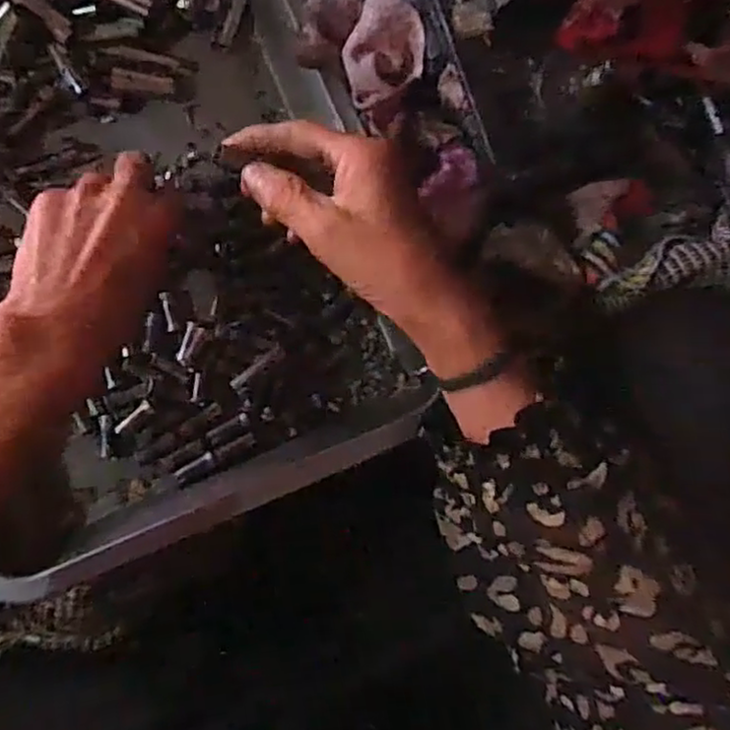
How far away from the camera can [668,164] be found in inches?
15.83

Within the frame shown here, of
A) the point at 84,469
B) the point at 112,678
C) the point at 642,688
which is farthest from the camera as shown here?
the point at 112,678

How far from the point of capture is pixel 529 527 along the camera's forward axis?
0.338 meters

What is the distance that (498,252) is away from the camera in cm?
38.2

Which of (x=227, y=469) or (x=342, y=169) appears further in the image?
(x=227, y=469)

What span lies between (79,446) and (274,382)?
0.116m

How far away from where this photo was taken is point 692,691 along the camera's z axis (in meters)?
0.326

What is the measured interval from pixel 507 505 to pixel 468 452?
0.108ft

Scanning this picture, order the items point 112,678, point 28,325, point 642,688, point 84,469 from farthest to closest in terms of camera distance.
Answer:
point 112,678 > point 84,469 > point 642,688 > point 28,325

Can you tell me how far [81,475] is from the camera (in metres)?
0.394

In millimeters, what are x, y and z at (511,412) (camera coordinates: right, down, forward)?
(64, 20, 321)

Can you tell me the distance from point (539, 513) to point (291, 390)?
0.518 ft

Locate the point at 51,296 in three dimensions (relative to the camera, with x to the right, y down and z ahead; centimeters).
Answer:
(-14.0, -3.1, 30.5)

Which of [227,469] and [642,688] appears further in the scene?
[227,469]

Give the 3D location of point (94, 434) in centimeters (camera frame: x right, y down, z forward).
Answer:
(-15.5, 3.8, 39.5)

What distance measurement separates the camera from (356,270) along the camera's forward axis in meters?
0.312

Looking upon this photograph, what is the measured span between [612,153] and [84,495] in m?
0.357

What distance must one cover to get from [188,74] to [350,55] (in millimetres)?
117

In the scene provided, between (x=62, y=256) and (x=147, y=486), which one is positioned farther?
(x=147, y=486)

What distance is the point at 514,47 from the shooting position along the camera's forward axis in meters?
0.371

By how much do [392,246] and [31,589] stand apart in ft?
0.817

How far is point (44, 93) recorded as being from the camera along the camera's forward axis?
406 millimetres

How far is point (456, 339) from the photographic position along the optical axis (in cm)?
31.2
